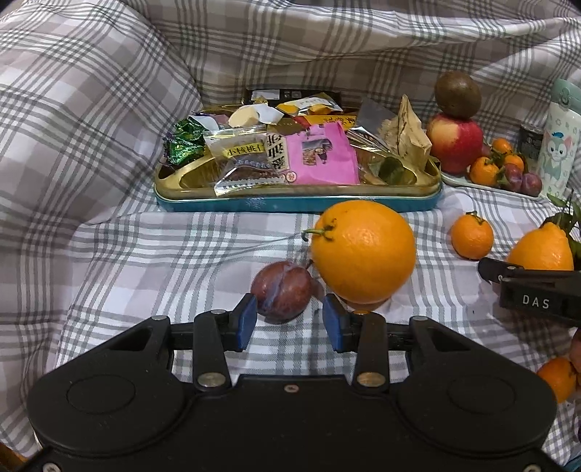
Prompt: In this image, which is closer: point <394, 333> or point <131, 37>?
Response: point <394, 333>

Prompt: In this image, which is closer: point <355, 215> or point <223, 234>?
Response: point <355, 215>

Prompt: In this image, which is closer: point <186, 265> or point <505, 171>?
Response: point <186, 265>

Prompt: Camera distance of point <206, 194>? Write numbers in words.
Response: twenty-three centimetres

Prompt: Judging from the image, how far is point <206, 194> from point <223, 234>? Write numbers in words.
Response: four centimetres

